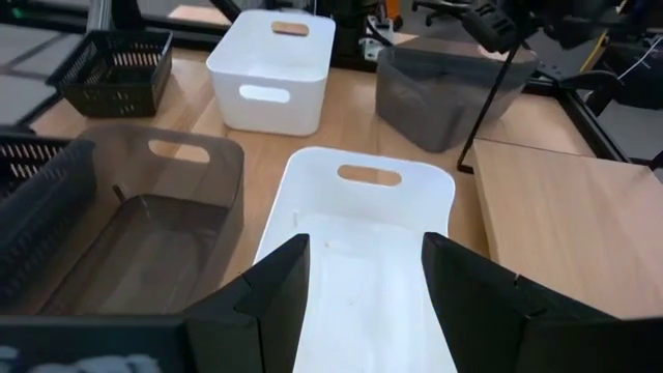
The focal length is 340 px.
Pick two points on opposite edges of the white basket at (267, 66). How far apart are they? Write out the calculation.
True size ~ 13.2 cm
Edge pixels: (207, 63), (326, 78)
Apparent size = sqrt((326 - 207)**2 + (78 - 63)**2) = 120 px
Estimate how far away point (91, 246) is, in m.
0.29
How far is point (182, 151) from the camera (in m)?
0.30
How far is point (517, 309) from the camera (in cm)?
6.0
